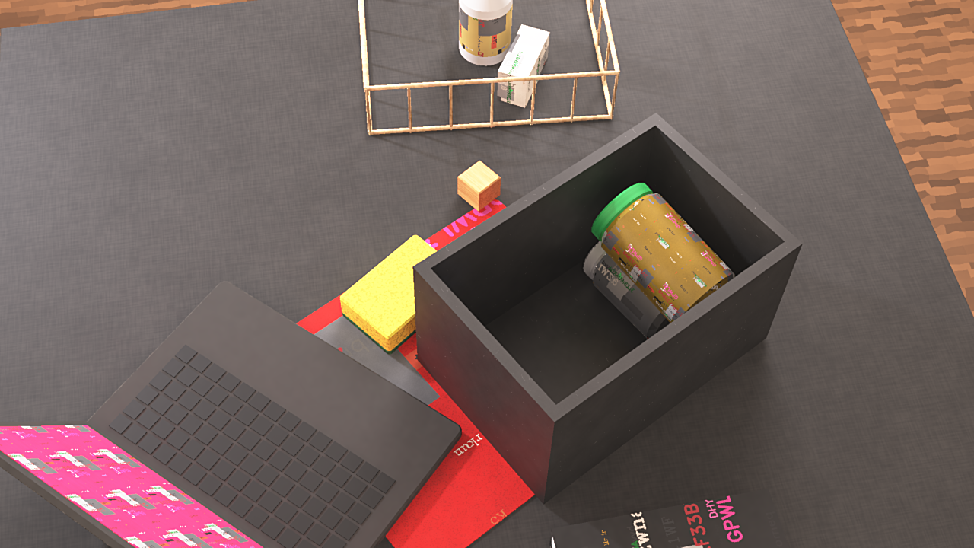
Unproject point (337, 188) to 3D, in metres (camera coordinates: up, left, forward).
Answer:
(0.095, 0.166, 1.434)

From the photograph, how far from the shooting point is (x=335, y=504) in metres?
1.209

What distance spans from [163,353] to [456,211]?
0.349m

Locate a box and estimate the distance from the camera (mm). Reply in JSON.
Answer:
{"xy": [523, 63], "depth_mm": 1476}

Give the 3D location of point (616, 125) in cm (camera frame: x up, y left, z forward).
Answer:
(17.2, -15.0, 149.3)

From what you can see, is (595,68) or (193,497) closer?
(193,497)

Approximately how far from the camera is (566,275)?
1370mm

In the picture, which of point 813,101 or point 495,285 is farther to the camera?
point 813,101

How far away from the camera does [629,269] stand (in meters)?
1.240

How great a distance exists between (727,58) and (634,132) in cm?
34.5

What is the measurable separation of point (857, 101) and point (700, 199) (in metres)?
0.358

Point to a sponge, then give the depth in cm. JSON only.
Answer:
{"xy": [387, 297], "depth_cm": 131.2}

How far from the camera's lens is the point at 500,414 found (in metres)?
1.190

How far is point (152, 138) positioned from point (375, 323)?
379 mm

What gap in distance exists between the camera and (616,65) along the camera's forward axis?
1.436m

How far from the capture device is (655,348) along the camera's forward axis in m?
1.127

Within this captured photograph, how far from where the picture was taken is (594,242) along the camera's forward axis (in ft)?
4.487

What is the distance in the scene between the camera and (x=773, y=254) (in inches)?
46.66

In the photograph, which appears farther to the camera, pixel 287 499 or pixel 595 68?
pixel 595 68
